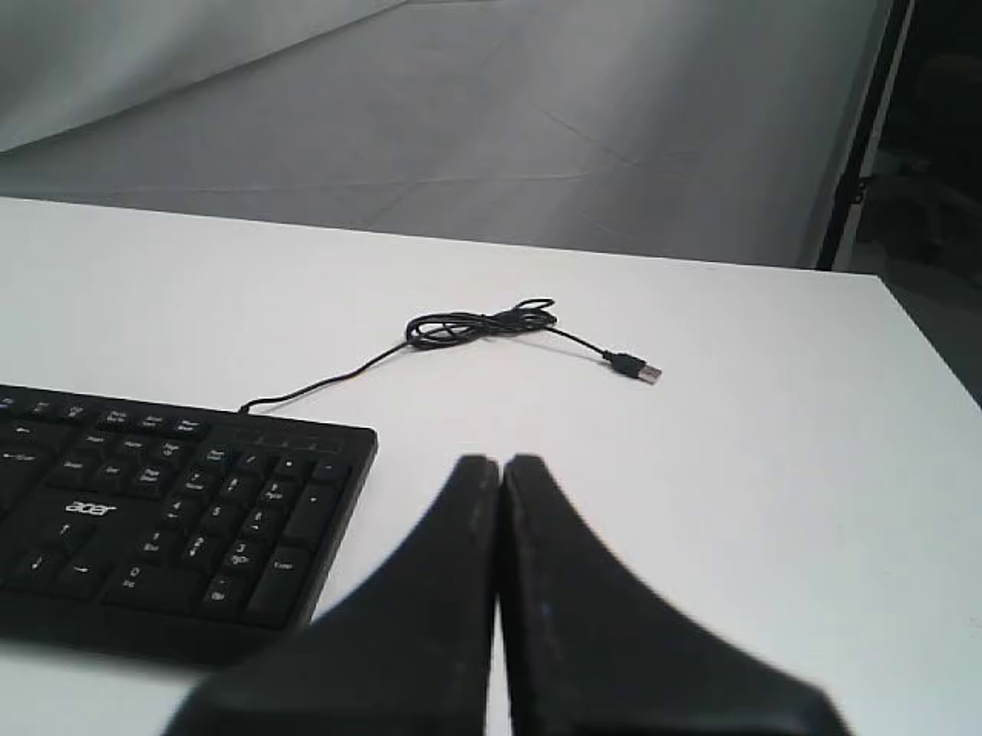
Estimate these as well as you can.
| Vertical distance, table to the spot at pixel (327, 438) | 2.1 cm. |
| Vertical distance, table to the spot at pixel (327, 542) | 1.6 cm. |
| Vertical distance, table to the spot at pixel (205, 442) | 2.2 cm. |
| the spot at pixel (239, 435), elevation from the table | 2.1 cm. |
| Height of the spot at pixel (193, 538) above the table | 2.1 cm. |
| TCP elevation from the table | 18.2 cm. |
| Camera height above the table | 27.2 cm. |
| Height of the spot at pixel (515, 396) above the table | 0.0 cm. |
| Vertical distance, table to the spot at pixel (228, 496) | 2.1 cm. |
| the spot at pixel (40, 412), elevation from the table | 2.2 cm. |
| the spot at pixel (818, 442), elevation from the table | 0.0 cm. |
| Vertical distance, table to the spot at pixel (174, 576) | 2.0 cm. |
